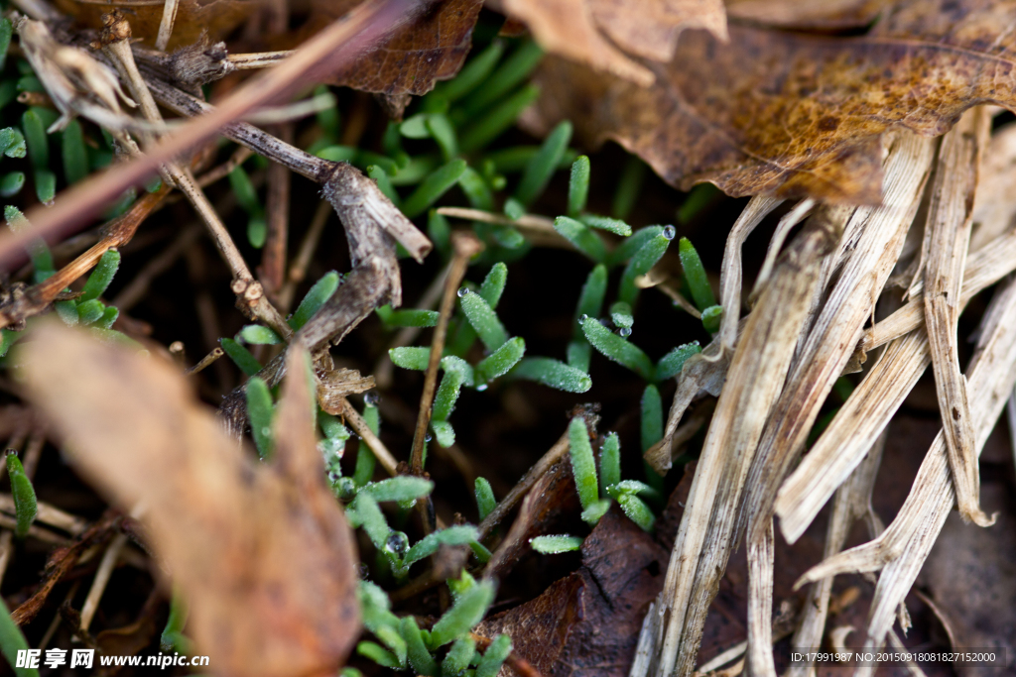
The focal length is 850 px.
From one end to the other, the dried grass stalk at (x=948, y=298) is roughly 4 cm.
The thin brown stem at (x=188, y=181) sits 9 cm from the camera.
